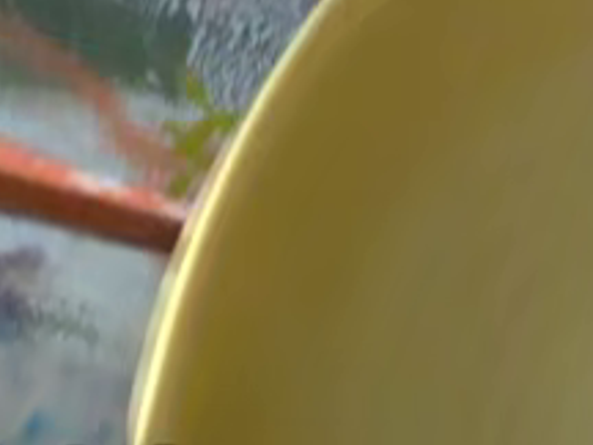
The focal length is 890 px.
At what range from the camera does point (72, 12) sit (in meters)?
0.489

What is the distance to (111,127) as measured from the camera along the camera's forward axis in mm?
521

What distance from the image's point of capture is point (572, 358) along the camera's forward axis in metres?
0.134

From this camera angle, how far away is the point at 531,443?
13.6cm

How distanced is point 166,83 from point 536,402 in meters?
0.431

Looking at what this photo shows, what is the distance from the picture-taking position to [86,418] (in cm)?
55.4

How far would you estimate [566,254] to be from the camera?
12.8 cm

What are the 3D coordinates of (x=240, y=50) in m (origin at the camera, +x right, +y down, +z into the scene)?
(-0.037, -0.108, 0.563)

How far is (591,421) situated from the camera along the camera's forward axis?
14.1 centimetres

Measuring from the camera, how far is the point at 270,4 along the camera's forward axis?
0.568m

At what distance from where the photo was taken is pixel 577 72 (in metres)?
0.122

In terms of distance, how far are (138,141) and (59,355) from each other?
0.458 feet

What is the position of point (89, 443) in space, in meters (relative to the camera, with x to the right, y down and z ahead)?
(-0.132, 0.140, 0.560)

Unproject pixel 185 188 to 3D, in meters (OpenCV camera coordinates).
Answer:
(-0.071, -0.022, 0.562)
